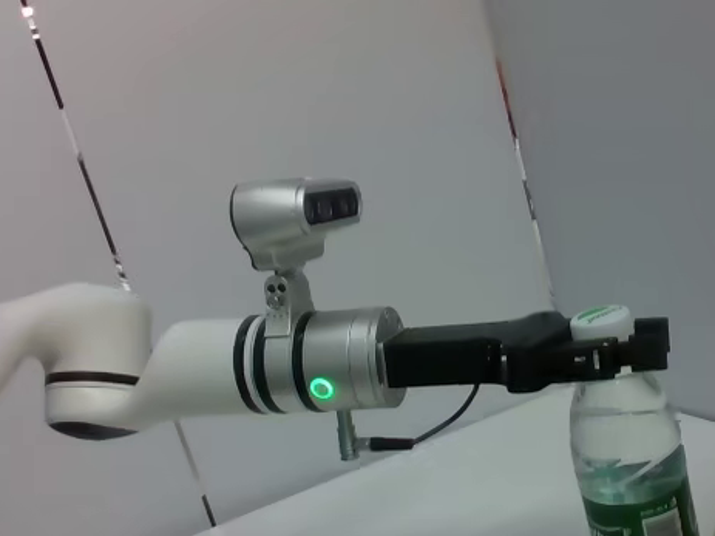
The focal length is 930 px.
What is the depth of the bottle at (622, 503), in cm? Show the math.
Physical span ≈ 5.8 cm
Endpoints: (586, 512), (688, 489)
Span in the image = √((688 - 586)² + (512 - 489)²) = 105 px
Distance = focal length · physical span / span in the image = 930 · 5.8 / 105 = 51.4 cm
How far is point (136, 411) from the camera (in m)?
0.554
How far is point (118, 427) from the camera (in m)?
0.557
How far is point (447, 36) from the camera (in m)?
0.912
